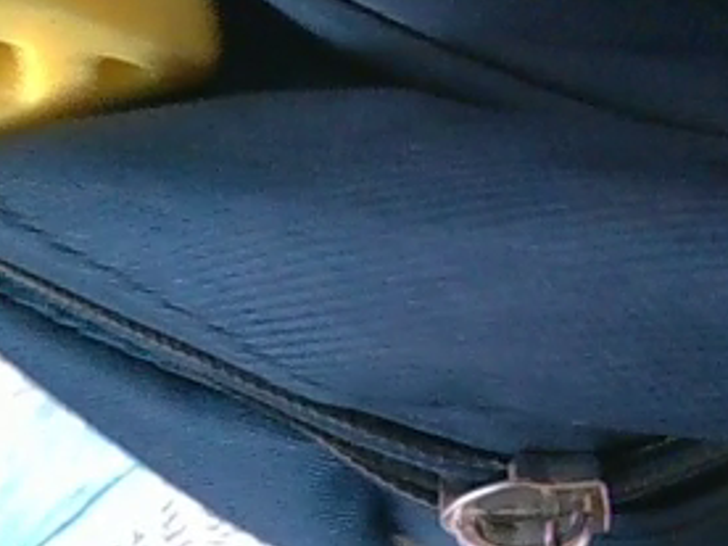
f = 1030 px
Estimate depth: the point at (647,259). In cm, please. 8.0 cm
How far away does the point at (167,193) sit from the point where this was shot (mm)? 102 mm
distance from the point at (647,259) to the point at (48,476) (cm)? 31.1 cm
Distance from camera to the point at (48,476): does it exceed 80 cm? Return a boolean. false
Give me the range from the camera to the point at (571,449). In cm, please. 8.6 cm
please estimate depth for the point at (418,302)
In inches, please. 3.4 in
